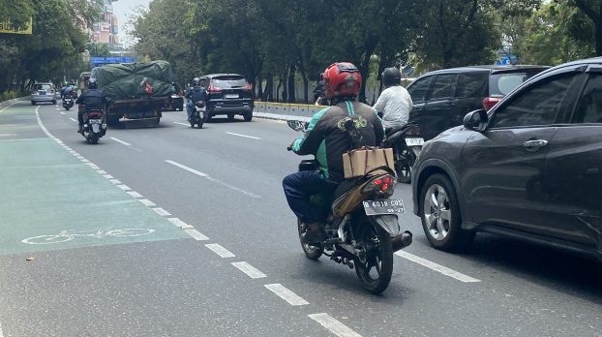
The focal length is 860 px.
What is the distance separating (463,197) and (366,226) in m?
1.48

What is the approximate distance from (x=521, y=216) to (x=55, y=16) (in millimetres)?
65965

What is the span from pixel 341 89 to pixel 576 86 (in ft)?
5.89

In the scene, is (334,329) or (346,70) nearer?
(334,329)

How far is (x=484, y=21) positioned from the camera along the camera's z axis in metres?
38.7

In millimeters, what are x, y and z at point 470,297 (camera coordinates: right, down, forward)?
(1268, 965, 6441)

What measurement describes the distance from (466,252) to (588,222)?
2021mm

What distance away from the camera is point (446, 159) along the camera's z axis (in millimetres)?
7891

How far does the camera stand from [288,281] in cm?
704

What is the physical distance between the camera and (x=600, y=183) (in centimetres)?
597

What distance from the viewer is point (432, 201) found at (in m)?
8.24

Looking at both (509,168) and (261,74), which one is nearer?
(509,168)

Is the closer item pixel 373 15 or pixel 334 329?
pixel 334 329

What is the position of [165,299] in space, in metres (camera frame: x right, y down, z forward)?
(-1.02, 0.99, 6.49)

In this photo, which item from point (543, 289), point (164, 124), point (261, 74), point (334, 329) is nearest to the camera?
point (334, 329)

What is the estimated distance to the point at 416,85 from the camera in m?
14.6

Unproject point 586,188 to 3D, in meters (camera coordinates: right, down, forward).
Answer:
(2.02, 0.14, 6.09)

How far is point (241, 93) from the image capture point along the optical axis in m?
32.5

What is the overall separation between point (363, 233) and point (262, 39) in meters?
45.6

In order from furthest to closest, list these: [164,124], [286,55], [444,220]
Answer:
1. [286,55]
2. [164,124]
3. [444,220]

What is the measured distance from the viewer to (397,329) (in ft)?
18.5

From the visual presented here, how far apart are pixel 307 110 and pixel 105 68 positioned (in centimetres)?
829

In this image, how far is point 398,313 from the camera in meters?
6.05
